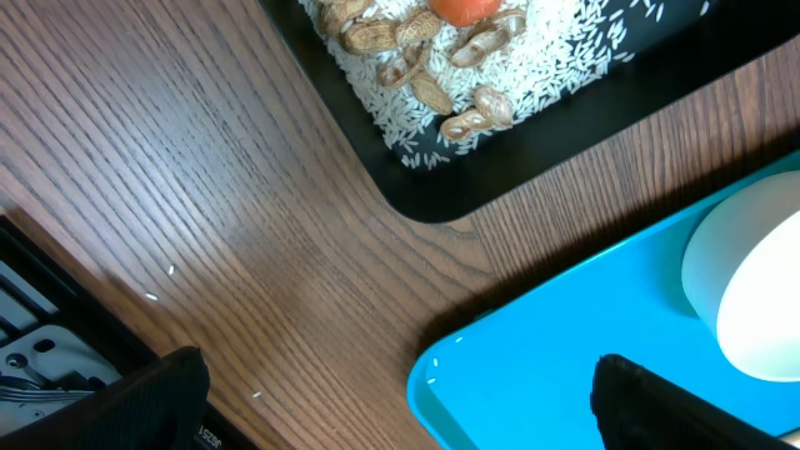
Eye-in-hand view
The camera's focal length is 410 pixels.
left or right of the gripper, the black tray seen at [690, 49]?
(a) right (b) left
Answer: (a) right
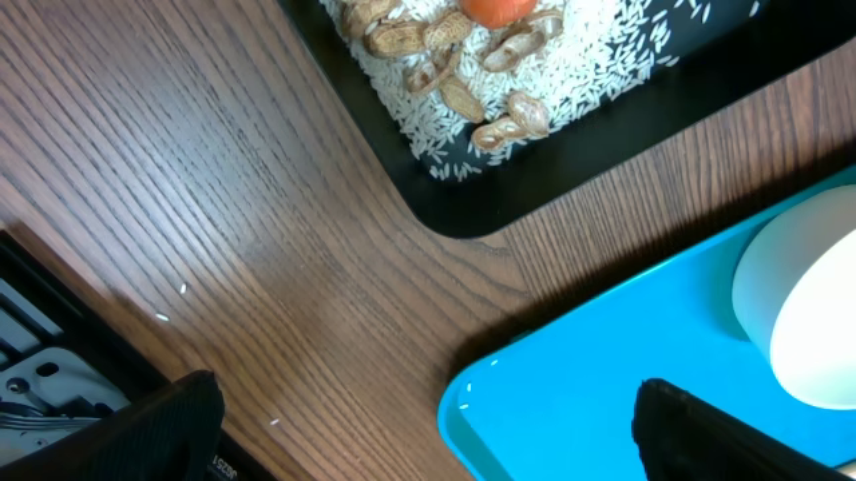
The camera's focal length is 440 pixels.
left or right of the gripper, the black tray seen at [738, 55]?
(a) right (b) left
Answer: (a) right
